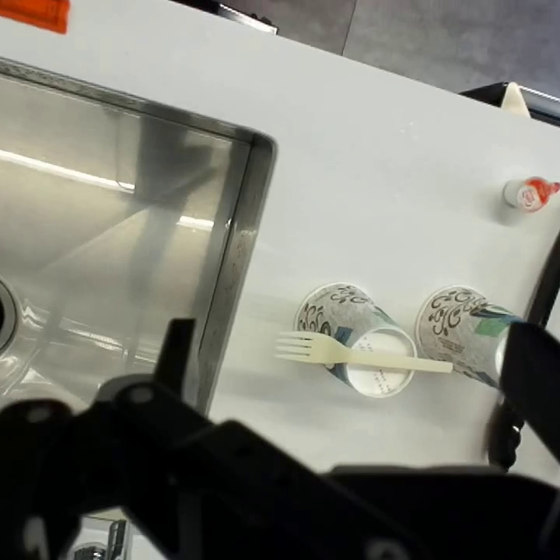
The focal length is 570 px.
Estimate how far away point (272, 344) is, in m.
0.559
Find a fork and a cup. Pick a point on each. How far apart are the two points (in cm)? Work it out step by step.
Fork: at (307, 347), depth ≈ 45.0 cm
Cup: at (341, 313), depth ≈ 49.3 cm
Offset across the image ≈ 4.2 cm
Depth offset = 49.3 - 45.0 = 4.3 cm
Straight-line distance = sqrt(offset across the image^2 + depth offset^2) = sqrt(4.2^2 + 4.3^2) = 6.0 cm
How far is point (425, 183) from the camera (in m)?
0.551
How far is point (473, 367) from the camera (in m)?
0.509
